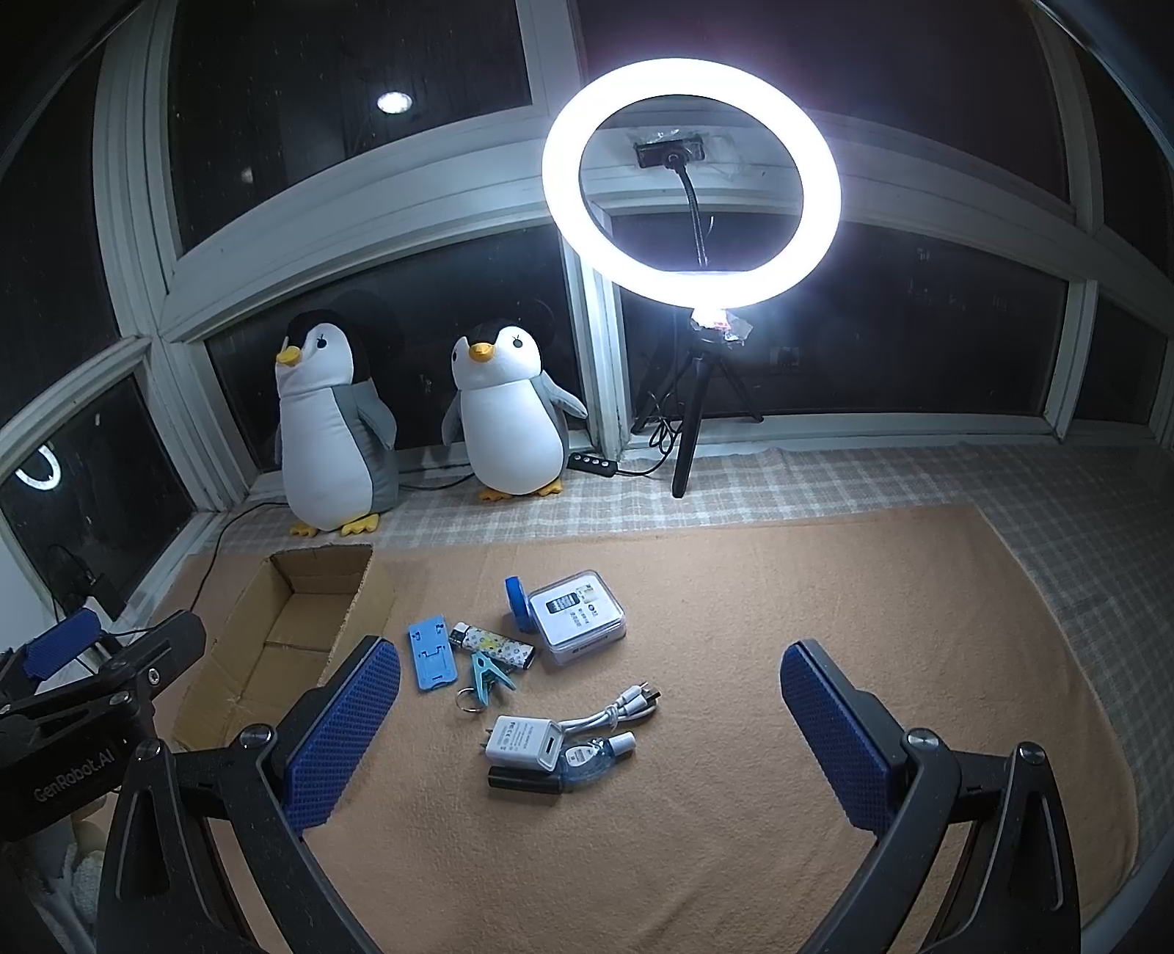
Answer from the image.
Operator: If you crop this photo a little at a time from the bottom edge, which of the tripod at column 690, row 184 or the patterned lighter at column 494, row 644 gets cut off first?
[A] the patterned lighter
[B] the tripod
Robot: A
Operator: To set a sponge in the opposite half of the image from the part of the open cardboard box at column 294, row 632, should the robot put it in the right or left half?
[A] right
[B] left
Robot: A
